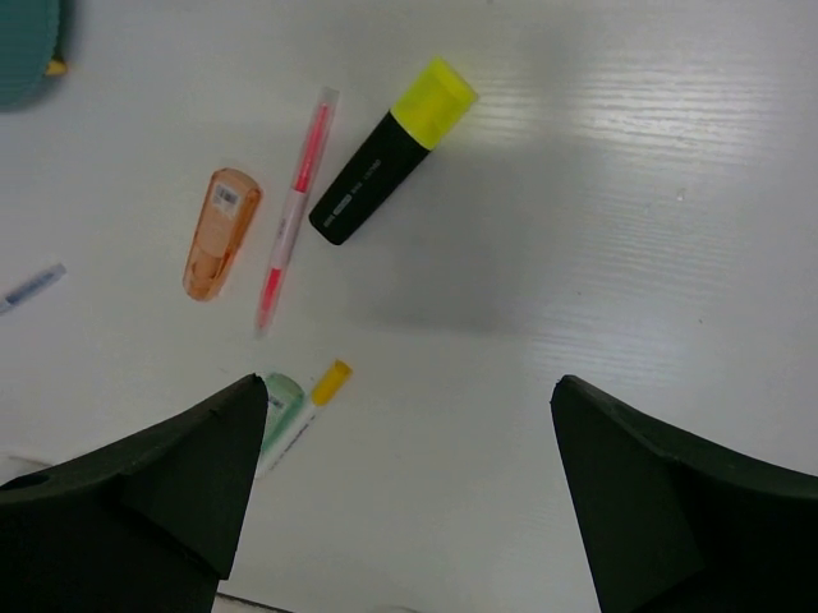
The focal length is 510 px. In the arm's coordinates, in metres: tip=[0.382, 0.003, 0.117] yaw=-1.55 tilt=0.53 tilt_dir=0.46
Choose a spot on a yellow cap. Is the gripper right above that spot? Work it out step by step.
Yellow cap: at (439, 98)
Going straight down, the gripper lands at: (470, 263)
Gap right in the picture ~ -0.015 m
Gap up in the picture ~ 0.081 m
Picture right, in the arm's axes = (cos(yaw), sin(yaw)) = (cos(-1.55), sin(-1.55)) = (0.021, -1.000)
Picture up, in the arm's axes = (-sin(yaw), cos(yaw)) = (1.000, 0.021)
Move = gap right * picture right + gap up * picture up = -0.015 * (0.021, -1.000) + 0.081 * (1.000, 0.021) = (0.081, 0.017) m
New position = tip + move = (0.382, 0.003) + (0.081, 0.017) = (0.463, 0.020) m
Length of the move = sqrt(0.081**2 + 0.017**2) = 0.083 m
Lined up (within 0.02 m)? 0.083 >= 0.02, so no
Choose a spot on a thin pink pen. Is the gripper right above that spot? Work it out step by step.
Thin pink pen: at (325, 109)
Going straight down, the gripper lands at: (470, 263)
Gap right in the picture ~ -0.075 m
Gap up in the picture ~ 0.078 m
Picture right, in the arm's axes = (cos(yaw), sin(yaw)) = (cos(-1.55), sin(-1.55)) = (0.021, -1.000)
Picture up, in the arm's axes = (-sin(yaw), cos(yaw)) = (1.000, 0.021)
Move = gap right * picture right + gap up * picture up = -0.075 * (0.021, -1.000) + 0.078 * (1.000, 0.021) = (0.076, 0.077) m
New position = tip + move = (0.382, 0.003) + (0.076, 0.077) = (0.458, 0.080) m
Length of the move = sqrt(0.076**2 + 0.077**2) = 0.108 m
Lined up (within 0.02 m)? 0.108 >= 0.02, so no
